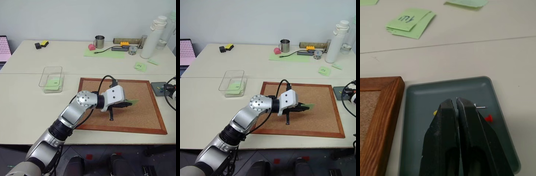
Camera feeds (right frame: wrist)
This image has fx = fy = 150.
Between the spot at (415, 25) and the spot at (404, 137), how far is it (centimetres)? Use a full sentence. A string stretched from the spot at (404, 137) to the spot at (415, 25) would measure 20.1cm.
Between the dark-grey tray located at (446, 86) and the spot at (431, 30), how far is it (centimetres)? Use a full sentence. A string stretched from the spot at (431, 30) to the dark-grey tray located at (446, 86) would measure 13.0cm.
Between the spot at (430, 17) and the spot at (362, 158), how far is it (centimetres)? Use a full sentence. A string stretched from the spot at (362, 158) to the spot at (430, 17) would measure 25.0cm.
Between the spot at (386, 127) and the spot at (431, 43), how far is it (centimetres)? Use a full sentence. A string stretched from the spot at (431, 43) to the spot at (386, 127) would measure 14.7cm.
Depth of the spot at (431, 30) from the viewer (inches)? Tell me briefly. The spot at (431, 30) is at a depth of 9.8in.
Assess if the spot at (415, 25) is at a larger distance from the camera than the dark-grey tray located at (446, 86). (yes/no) Yes
